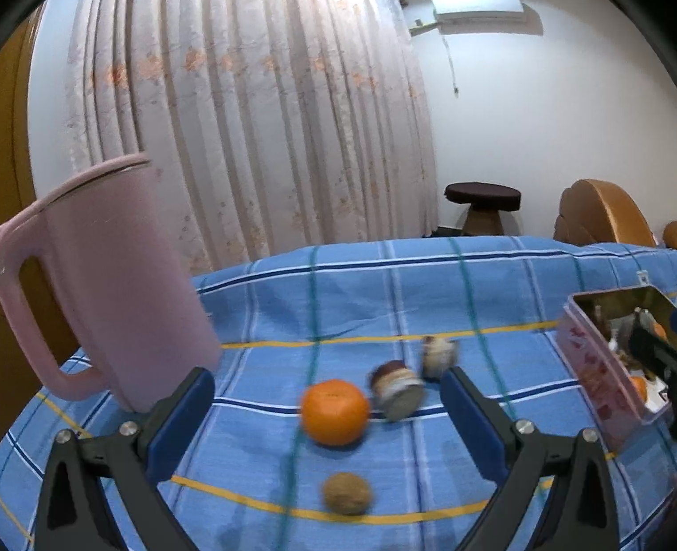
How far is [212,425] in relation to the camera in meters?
0.171

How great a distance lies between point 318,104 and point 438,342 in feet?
3.950

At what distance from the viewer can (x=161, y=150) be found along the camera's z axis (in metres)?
0.632

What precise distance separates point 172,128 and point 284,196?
1.775 ft

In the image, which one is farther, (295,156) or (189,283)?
(295,156)

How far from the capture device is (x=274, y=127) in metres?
0.955

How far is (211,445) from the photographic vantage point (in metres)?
0.154

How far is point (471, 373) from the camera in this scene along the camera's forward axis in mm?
195

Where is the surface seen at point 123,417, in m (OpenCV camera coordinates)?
(-0.208, 0.134, 0.174)

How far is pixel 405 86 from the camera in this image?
1.676m

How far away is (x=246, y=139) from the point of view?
36.44 inches

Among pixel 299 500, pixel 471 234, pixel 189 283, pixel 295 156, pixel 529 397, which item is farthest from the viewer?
pixel 471 234

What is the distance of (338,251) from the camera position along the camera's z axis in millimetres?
301

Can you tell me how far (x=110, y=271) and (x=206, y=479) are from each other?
162 mm

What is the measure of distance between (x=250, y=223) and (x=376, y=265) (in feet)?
2.693

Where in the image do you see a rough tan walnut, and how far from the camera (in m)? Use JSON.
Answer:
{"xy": [347, 493], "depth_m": 0.109}

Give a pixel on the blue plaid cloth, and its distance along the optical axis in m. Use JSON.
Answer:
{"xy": [423, 291], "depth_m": 0.258}

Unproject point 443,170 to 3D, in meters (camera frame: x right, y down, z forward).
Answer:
(0.968, -0.968, 2.236)

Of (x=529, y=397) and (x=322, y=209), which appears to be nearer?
(x=529, y=397)

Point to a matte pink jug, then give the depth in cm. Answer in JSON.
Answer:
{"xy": [112, 277], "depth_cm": 14.8}
